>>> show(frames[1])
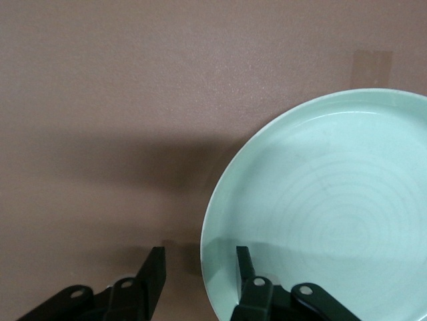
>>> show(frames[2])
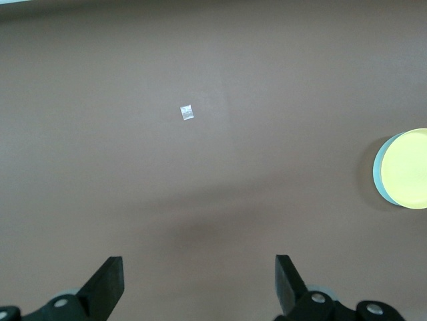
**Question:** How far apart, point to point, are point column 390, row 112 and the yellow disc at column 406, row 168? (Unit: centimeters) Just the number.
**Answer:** 13.7

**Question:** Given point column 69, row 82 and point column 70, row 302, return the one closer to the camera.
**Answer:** point column 70, row 302

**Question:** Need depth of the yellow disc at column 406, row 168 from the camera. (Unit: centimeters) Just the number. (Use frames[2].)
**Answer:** 60.0

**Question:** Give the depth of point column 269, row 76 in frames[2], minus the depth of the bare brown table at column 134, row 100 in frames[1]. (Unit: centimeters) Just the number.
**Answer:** 43.2

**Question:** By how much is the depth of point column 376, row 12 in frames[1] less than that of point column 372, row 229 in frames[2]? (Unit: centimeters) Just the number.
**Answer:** 48.5

